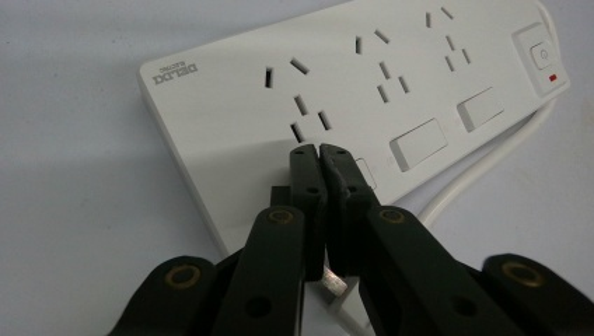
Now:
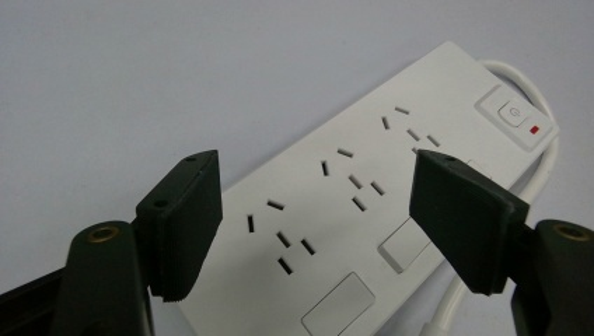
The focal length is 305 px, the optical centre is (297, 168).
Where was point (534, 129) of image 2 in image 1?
[553, 77]
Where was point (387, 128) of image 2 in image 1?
[428, 26]
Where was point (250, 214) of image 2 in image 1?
[269, 68]
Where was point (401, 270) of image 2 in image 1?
[406, 169]
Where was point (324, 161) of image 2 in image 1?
[359, 38]
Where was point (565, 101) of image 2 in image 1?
[572, 66]
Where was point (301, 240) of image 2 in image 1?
[319, 112]
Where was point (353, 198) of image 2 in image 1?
[379, 86]
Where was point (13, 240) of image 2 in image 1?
out of view
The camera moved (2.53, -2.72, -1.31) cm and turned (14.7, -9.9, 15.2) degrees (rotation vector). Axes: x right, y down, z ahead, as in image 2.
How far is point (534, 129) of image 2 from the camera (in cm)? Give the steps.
Match in image 1: (553, 77)
Lens distortion: small
Without the rotation = (553, 77) rotated by (-14.7, 9.9, -15.2) degrees = (605, 73)
Parallax in x = 605 - 534 = 71 px
Pixels from centre = 605 - 297 = 308 px
Depth = (focal length * move right - pixels from centre * move ahead) / parallax = (305 * 2.53 - 308 * (-1.31)) / 71 = (771.65 - (-403.48)) / 71 = 1175.13 / 71 = 16.6 cm
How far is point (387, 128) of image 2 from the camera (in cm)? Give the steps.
Match in image 1: (428, 26)
Lens distortion: small
Without the rotation = (428, 26) rotated by (-14.7, 9.9, -15.2) degrees = (446, 70)
Parallax in x = 446 - 387 = 59 px
Pixels from centre = 446 - 297 = 149 px
Depth = (focal length * move right - pixels from centre * move ahead) / parallax = (305 * 2.53 - 149 * (-1.31)) / 59 = (771.65 - (-195.19)) / 59 = 966.84 / 59 = 16.4 cm
